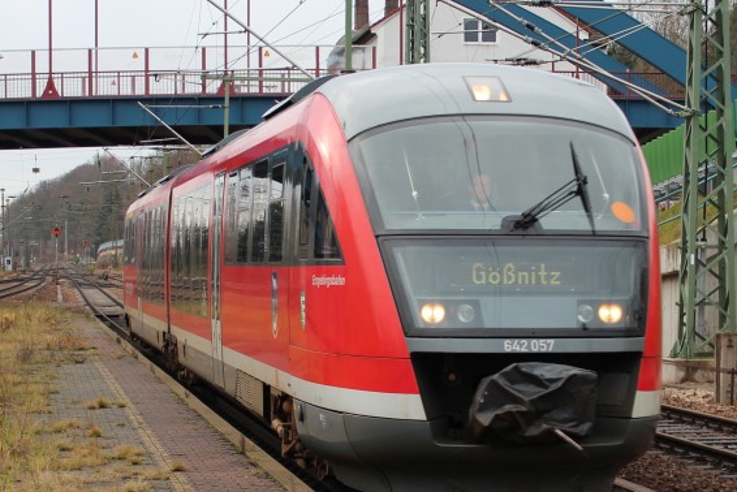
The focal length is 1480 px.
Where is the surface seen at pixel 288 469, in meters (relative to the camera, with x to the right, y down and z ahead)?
(-0.74, 2.08, 13.69)

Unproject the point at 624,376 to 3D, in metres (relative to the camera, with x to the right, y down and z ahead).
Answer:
(1.75, 0.89, 10.05)

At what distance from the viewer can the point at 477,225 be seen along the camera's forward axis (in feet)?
33.1

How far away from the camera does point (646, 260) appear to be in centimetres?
1032

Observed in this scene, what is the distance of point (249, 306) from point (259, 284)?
661 millimetres

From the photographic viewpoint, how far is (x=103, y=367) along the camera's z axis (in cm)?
2666

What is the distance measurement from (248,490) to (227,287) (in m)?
4.27

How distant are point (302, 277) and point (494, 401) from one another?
248cm

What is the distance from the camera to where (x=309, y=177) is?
37.5ft

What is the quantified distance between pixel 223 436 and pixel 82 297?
56789 mm

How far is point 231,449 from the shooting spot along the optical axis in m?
14.7

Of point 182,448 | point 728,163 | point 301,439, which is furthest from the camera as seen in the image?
point 728,163

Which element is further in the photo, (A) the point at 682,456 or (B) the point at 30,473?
(A) the point at 682,456

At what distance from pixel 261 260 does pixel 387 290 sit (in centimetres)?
392

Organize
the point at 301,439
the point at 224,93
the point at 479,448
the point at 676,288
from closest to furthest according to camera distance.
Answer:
1. the point at 479,448
2. the point at 301,439
3. the point at 676,288
4. the point at 224,93

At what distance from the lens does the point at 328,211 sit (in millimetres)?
10730

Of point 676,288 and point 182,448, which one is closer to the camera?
point 182,448

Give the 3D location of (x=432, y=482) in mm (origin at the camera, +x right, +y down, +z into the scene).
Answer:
(439, 1611, 10012)

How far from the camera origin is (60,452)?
1445 centimetres

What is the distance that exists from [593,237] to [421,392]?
165 centimetres

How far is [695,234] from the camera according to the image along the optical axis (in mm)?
21784

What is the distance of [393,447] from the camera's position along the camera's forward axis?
980 cm

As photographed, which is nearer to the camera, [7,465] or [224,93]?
[7,465]
